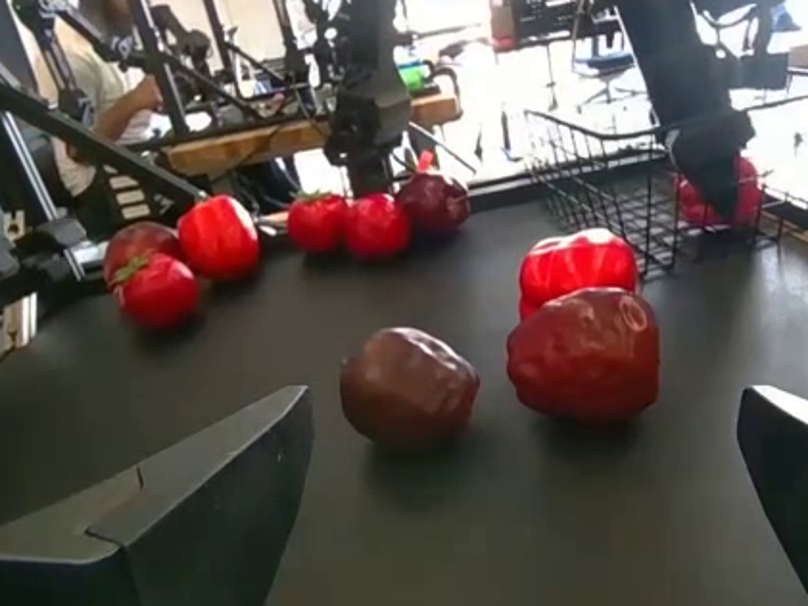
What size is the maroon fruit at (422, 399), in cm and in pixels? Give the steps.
True size: about 7.7 cm
Edge pixels: (349, 358), (466, 424)
Size in the image = sqrt((466 - 349)^2 + (424 - 358)^2) = 134 px
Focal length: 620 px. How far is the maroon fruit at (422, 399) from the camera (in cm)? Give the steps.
Depth = focal length * true size / size in the image = 620 * 7.7 / 134 = 35.6 cm
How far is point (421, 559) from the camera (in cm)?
29.5
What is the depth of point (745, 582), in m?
0.257
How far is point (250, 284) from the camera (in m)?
0.661
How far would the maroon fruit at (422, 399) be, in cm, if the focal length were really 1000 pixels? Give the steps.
Depth = focal length * true size / size in the image = 1000 * 7.7 / 134 = 57.5 cm
